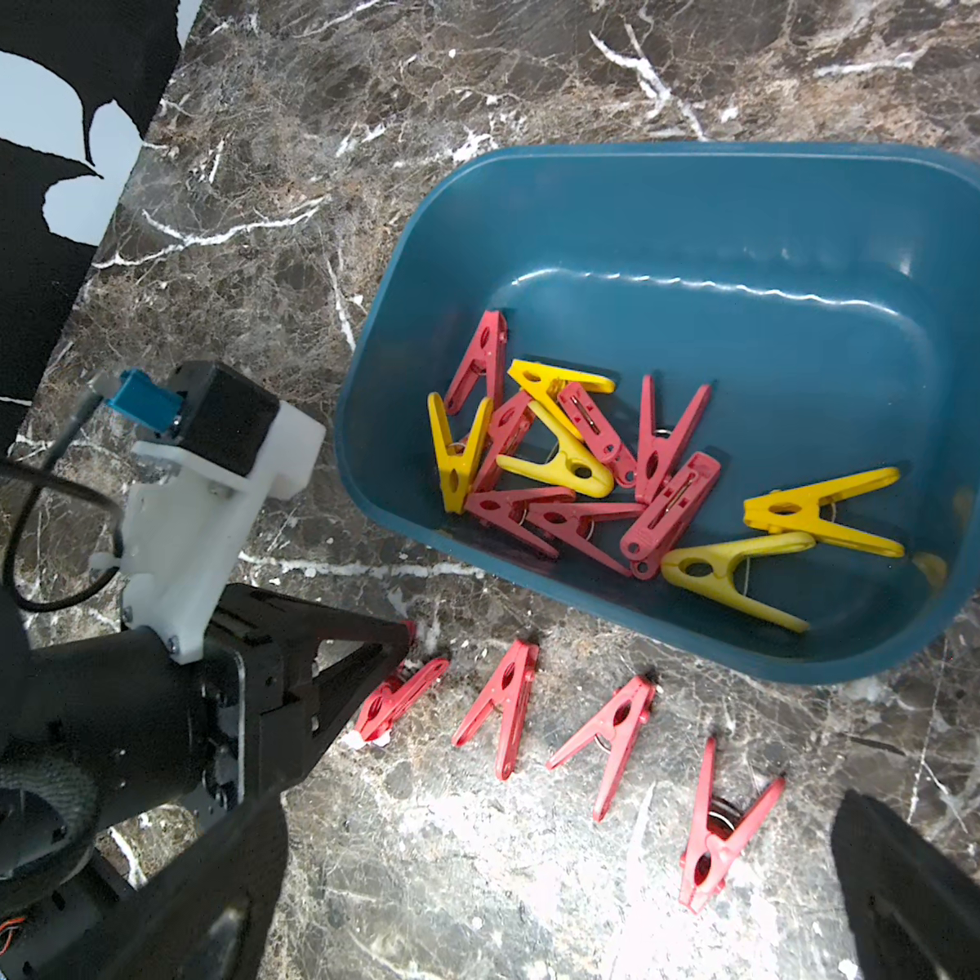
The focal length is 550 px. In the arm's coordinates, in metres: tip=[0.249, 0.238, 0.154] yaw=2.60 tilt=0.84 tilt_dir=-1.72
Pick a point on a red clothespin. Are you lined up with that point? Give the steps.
Red clothespin: at (723, 831)
Where the gripper would land if it went straight down: (699, 741)
Gap right in the picture: about 0.009 m
Gap up in the picture: about -0.028 m
Picture right, in the arm's axes = (cos(yaw), sin(yaw)) = (cos(2.60), sin(2.60)) = (-0.857, 0.516)
Picture up, in the arm's axes = (-sin(yaw), cos(yaw)) = (-0.516, -0.857)
Move = gap right * picture right + gap up * picture up = 0.009 * (-0.857, 0.516) + (-0.028) * (-0.516, -0.857) = (0.007, 0.029) m
Target = tip + move = (0.249, 0.238) + (0.007, 0.029) = (0.256, 0.267) m
Length of the move = sqrt(0.007^2 + 0.029^2) = 0.030 m
Lined up (within 0.02 m)? 0.030 >= 0.02, so no
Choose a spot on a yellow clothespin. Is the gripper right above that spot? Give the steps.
Yellow clothespin: at (719, 556)
Where the gripper would land if it went straight down: (699, 741)
Gap right in the picture: about 0.016 m
Gap up in the picture: about 0.066 m
Picture right, in the arm's axes = (cos(yaw), sin(yaw)) = (cos(2.60), sin(2.60)) = (-0.857, 0.516)
Picture up, in the arm's axes = (-sin(yaw), cos(yaw)) = (-0.516, -0.857)
Move = gap right * picture right + gap up * picture up = 0.016 * (-0.857, 0.516) + 0.066 * (-0.516, -0.857) = (-0.048, -0.048) m
Target = tip + move = (0.249, 0.238) + (-0.048, -0.048) = (0.201, 0.190) m
Length of the move = sqrt((-0.048)^2 + (-0.048)^2) = 0.068 m
Lined up (within 0.02 m)? 0.068 >= 0.02, so no
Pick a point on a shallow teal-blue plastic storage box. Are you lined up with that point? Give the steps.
Shallow teal-blue plastic storage box: at (833, 280)
Where the gripper would land if it went straight down: (699, 741)
Gap right in the picture: about 0.070 m
Gap up in the picture: about 0.172 m
Picture right, in the arm's axes = (cos(yaw), sin(yaw)) = (cos(2.60), sin(2.60)) = (-0.857, 0.516)
Picture up, in the arm's axes = (-sin(yaw), cos(yaw)) = (-0.516, -0.857)
Move = gap right * picture right + gap up * picture up = 0.070 * (-0.857, 0.516) + 0.172 * (-0.516, -0.857) = (-0.149, -0.111) m
Target = tip + move = (0.249, 0.238) + (-0.149, -0.111) = (0.100, 0.127) m
Length of the move = sqrt((-0.149)^2 + (-0.111)^2) = 0.186 m
Lined up (within 0.02 m)? 0.186 >= 0.02, so no
